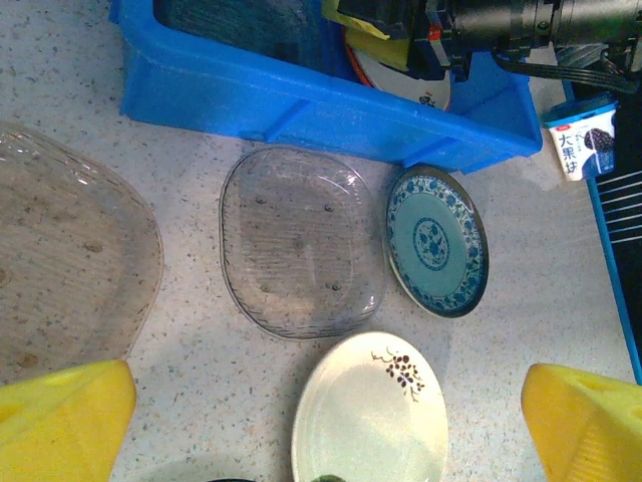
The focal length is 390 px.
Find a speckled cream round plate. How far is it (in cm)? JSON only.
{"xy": [371, 424], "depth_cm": 30.4}
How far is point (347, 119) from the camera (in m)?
0.277
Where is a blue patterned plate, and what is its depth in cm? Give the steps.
Pixel: (435, 230)
Endpoints: (432, 168), (444, 317)
Size in pixels = √((444 − 432)² + (317 − 168)²) = 149 px
Real size ≈ 14.9 cm
Distance = focal length × real size ÷ size in pixels = 390 × 14.9 ÷ 149 = 39.0 cm
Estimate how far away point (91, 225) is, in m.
0.224
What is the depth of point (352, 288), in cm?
32.4
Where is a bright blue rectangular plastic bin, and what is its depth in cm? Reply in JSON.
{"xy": [188, 80], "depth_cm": 20.9}
